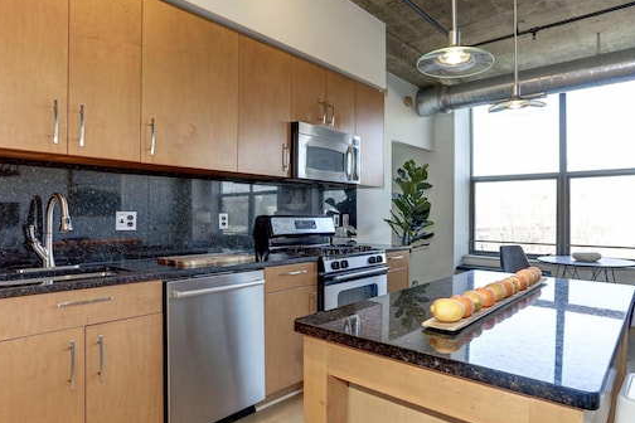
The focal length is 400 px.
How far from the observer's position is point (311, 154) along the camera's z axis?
3.01 m

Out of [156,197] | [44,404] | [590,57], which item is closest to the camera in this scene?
[44,404]

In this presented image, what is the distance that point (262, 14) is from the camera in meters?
2.62

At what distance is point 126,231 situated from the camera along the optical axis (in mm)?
2431

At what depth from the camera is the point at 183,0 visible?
7.36 feet

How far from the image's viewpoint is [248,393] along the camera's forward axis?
2.34 meters

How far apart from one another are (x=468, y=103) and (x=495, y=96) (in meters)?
0.37

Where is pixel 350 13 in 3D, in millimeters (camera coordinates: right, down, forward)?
(279, -1602, 3243)

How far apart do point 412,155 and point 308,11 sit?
3.13m

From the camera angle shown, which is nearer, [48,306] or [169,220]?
[48,306]

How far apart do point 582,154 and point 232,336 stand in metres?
4.69

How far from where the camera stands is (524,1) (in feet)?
10.2

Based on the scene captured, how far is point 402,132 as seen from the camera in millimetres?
4880

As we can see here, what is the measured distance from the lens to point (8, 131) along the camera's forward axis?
5.76 ft

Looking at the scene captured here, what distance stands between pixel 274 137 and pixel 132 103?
3.06 feet

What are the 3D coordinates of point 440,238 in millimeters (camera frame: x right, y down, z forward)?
(1716, 377, 5398)

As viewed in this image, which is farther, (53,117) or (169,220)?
(169,220)

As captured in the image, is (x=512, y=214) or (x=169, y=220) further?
(x=512, y=214)

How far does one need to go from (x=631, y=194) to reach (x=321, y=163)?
3806 millimetres

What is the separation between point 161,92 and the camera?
2222 millimetres

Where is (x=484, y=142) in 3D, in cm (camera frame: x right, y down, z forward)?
(240, -98, 554)

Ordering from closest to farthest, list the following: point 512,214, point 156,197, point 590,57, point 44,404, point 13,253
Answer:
point 44,404 → point 13,253 → point 156,197 → point 590,57 → point 512,214

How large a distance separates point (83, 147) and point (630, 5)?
4025mm
